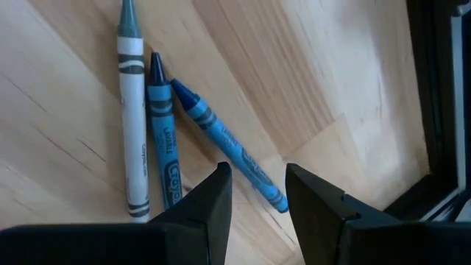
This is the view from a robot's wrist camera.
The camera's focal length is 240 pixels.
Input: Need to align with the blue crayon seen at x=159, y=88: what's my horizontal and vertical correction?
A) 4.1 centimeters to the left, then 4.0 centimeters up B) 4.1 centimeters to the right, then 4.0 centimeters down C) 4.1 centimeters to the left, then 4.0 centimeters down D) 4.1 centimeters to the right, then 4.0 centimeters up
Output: A) 4.1 centimeters to the left, then 4.0 centimeters up
